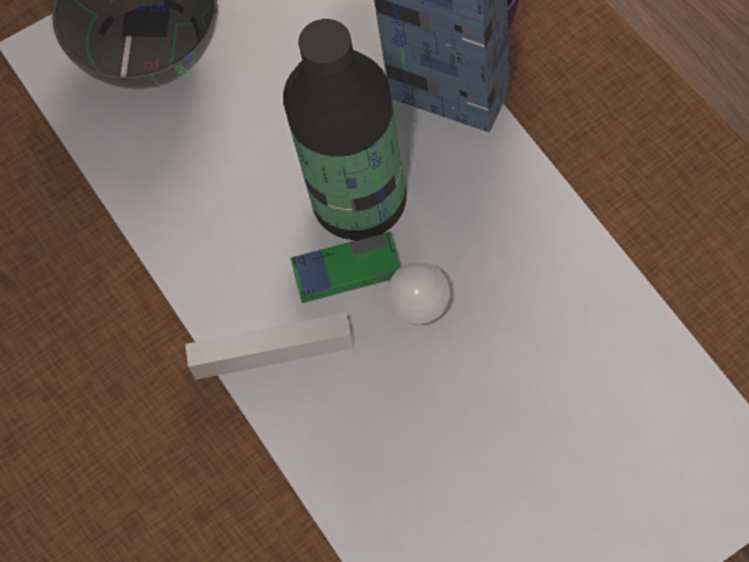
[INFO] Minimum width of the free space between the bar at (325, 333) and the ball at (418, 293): 3 cm
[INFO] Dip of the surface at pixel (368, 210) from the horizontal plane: 90°
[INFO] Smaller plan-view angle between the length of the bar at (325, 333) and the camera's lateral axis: 10°
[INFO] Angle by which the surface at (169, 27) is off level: 0°
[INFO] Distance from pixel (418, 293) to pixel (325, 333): 6 cm
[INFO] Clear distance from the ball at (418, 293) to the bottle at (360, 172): 4 cm
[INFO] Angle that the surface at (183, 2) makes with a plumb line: 37°
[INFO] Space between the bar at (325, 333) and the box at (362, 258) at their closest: 2 cm
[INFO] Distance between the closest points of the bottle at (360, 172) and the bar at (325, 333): 6 cm
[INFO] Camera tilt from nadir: 26°
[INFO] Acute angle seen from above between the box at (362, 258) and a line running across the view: 14°
